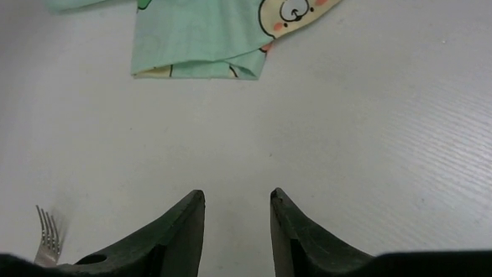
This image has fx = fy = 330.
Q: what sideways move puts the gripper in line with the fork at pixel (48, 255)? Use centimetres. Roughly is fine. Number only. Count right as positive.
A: -17
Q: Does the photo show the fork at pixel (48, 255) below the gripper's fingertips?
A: yes
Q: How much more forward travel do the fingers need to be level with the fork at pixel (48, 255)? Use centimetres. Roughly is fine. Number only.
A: 3
